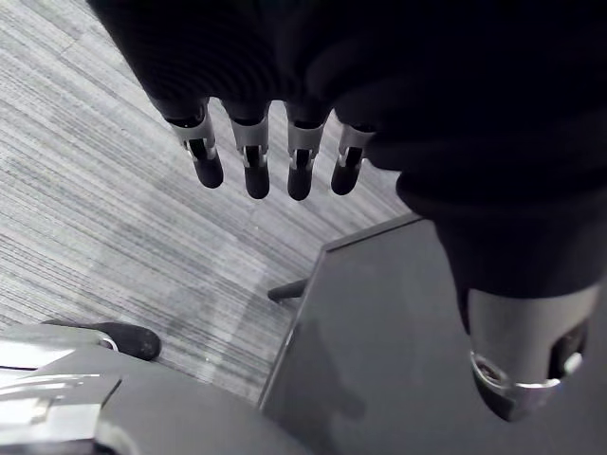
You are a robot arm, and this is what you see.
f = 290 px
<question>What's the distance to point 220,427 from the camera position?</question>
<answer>From where the picture was taken, point 220,427 is about 11.9 centimetres away.</answer>
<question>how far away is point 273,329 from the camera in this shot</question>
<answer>The camera depth at point 273,329 is 64.6 centimetres.</answer>
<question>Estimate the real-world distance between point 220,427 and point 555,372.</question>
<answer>The estimated distance from point 555,372 to point 220,427 is 11.9 centimetres.</answer>
